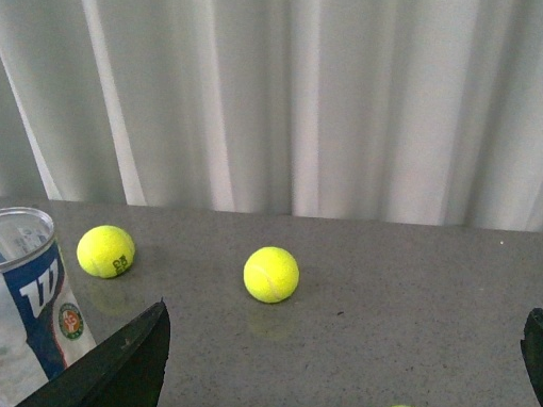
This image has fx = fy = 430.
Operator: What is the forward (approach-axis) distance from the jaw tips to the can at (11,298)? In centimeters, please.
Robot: 11.4 cm.
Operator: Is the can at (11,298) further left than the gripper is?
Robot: Yes.
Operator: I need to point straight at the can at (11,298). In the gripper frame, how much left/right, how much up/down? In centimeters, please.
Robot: 18.0 cm left, 9.2 cm down.
